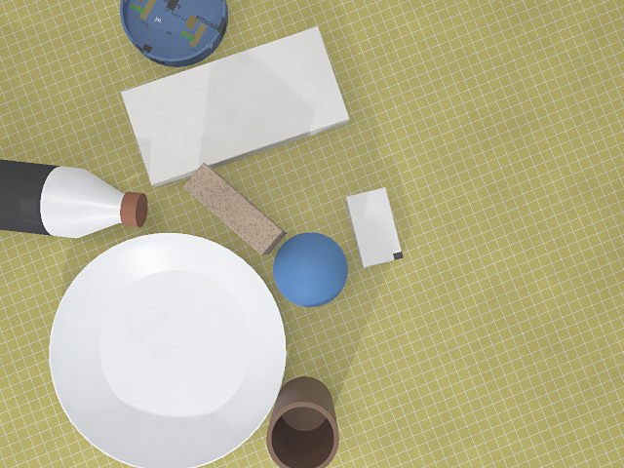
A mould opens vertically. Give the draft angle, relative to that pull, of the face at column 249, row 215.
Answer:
90°
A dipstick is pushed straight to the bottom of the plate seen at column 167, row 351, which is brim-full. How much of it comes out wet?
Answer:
2.4 cm
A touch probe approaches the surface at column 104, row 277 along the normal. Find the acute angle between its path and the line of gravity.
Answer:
35°
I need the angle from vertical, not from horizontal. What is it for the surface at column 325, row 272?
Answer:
68°
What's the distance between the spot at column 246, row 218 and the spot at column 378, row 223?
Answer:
12.3 cm
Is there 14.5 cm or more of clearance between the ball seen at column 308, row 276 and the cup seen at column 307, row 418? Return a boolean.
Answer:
false
